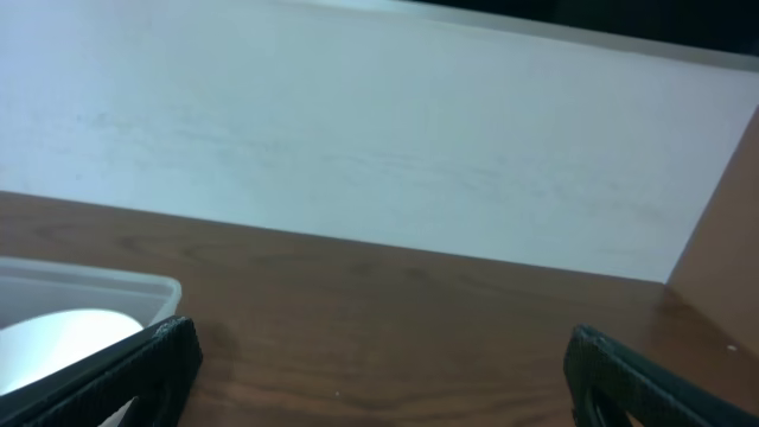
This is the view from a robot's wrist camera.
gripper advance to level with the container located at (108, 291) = 180 millimeters
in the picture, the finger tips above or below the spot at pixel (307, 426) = Above
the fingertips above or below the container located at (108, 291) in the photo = Below
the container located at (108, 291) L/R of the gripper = Left
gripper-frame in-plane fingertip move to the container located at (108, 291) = Left by 217 millimeters and down by 115 millimeters
